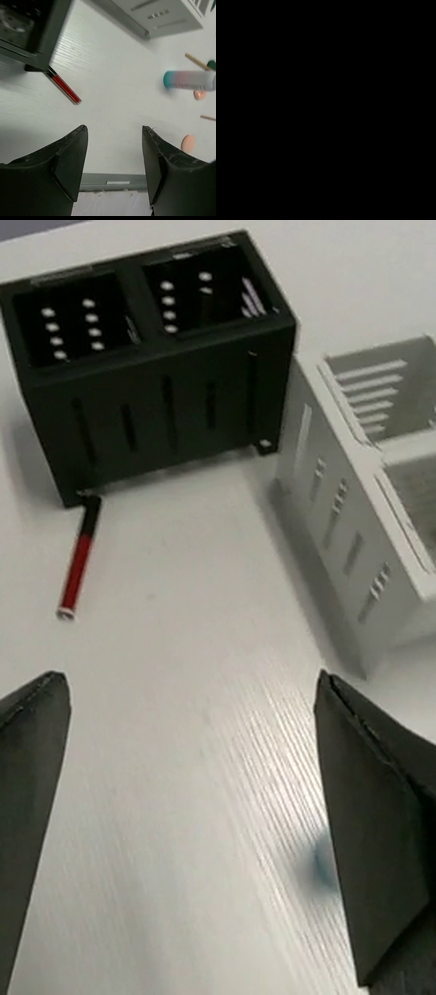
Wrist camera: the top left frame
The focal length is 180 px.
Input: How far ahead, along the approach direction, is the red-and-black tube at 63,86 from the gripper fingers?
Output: ~14.0 cm
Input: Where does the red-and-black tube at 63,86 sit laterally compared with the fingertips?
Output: 9.4 cm to the left
